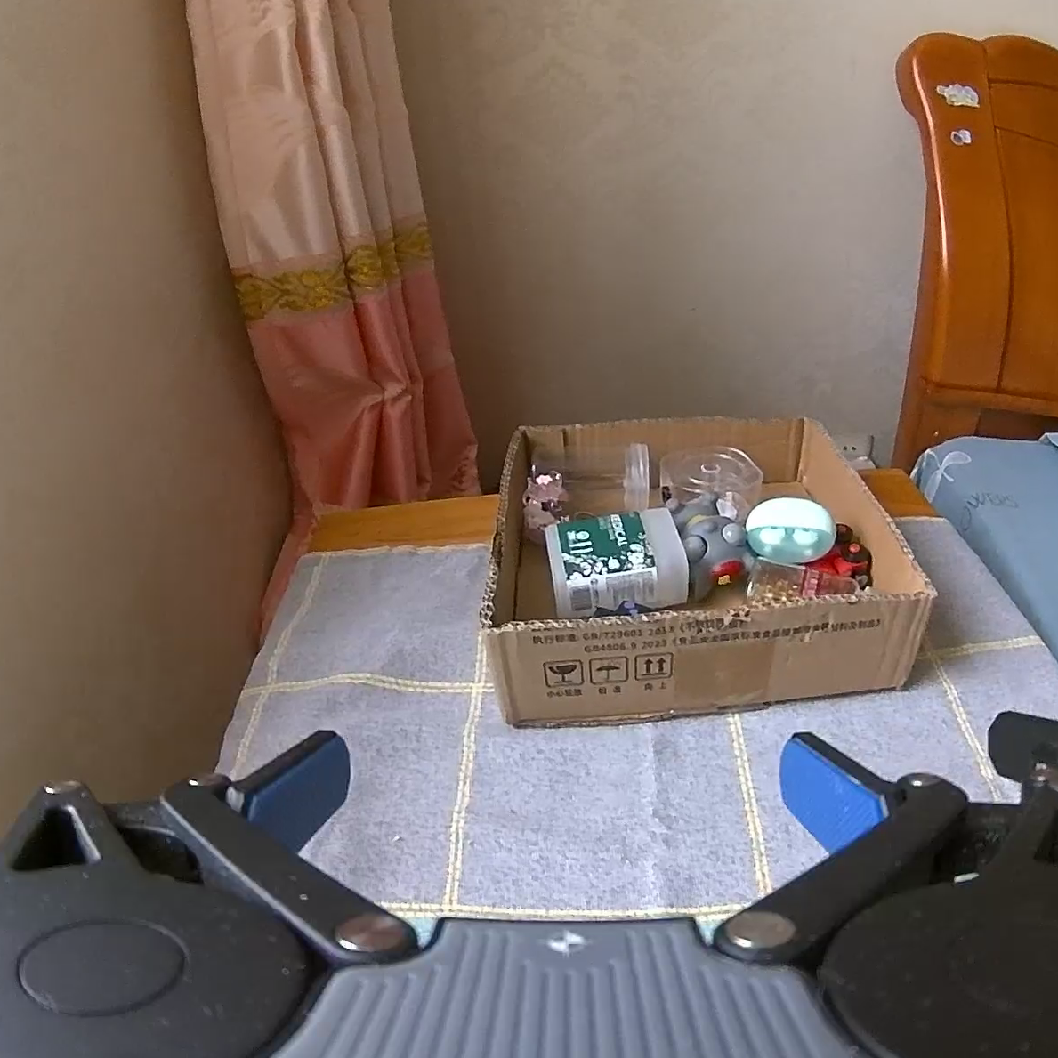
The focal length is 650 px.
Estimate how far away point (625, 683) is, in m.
0.32
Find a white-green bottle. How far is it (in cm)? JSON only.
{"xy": [614, 562], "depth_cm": 37.5}
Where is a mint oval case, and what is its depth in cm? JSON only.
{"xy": [792, 529], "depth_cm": 39.0}
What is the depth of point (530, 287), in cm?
92.5
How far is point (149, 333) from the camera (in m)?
0.52
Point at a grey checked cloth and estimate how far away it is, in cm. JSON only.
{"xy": [601, 803], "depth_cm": 30.9}
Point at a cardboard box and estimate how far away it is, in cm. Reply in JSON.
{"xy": [707, 674], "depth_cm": 32.2}
